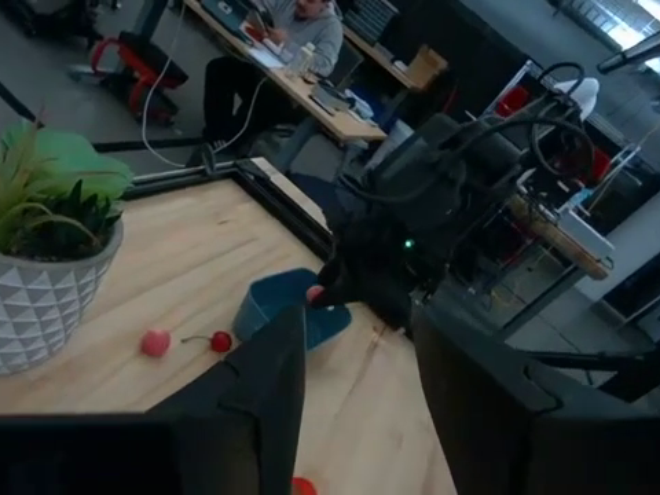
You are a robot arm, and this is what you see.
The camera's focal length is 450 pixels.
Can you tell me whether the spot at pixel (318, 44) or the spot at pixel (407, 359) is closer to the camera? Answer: The spot at pixel (407, 359) is closer to the camera.
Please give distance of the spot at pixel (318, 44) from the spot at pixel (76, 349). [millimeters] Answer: I'd say 2634 mm.
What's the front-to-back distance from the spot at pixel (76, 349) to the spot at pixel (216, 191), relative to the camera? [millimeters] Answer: 369 mm more distance.
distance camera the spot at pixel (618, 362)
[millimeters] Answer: Roughly 706 mm from the viewpoint.
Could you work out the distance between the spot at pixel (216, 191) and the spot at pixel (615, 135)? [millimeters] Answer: It's about 4710 mm.
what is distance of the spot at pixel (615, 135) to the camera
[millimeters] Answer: About 4313 mm.
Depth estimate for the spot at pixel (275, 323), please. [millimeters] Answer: It's 93 mm away.
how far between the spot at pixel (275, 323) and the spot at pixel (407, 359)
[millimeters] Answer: Around 684 mm.
